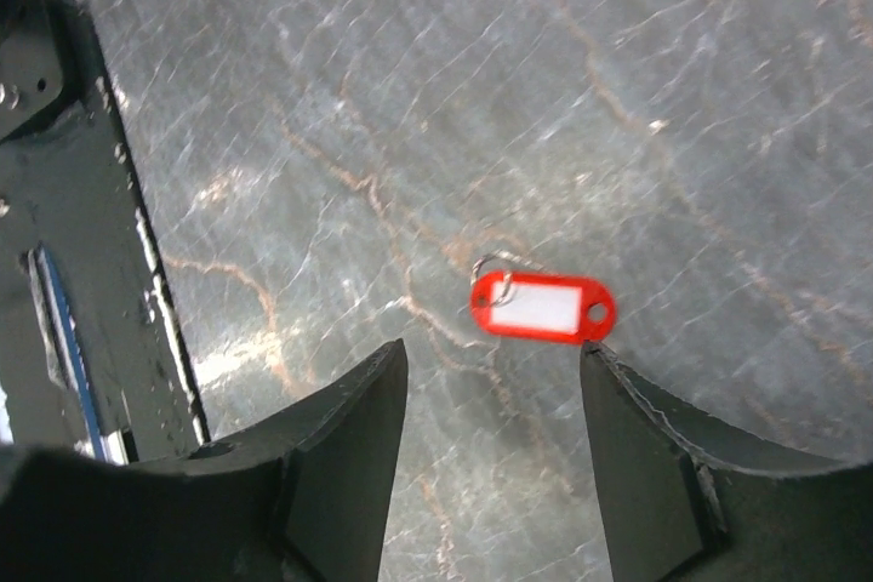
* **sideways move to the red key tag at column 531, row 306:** Right 13 millimetres.
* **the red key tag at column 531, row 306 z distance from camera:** 174 millimetres.
